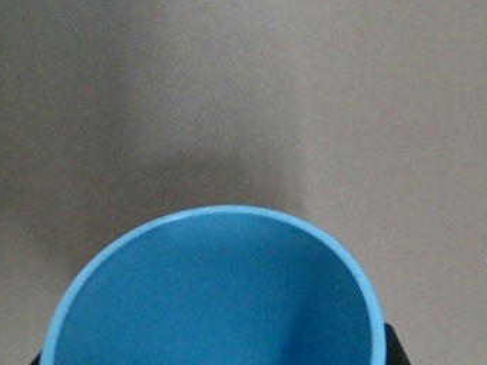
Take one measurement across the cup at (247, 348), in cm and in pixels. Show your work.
Physical size ≈ 7.6 cm
Endpoints: (43, 348), (384, 348)
Apparent size = 384 - 43 = 341 px
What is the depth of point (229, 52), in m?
0.217
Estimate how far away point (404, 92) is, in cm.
23.1
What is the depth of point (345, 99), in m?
0.226
